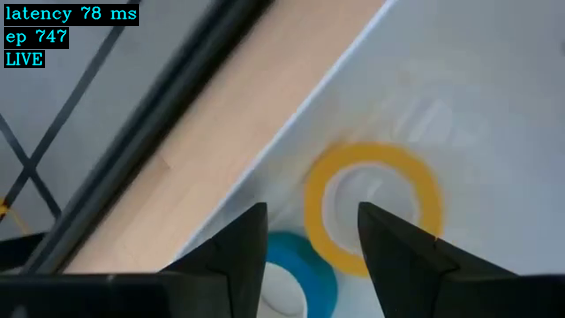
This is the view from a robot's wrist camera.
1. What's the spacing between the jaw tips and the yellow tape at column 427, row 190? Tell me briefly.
6.4 centimetres, roughly.
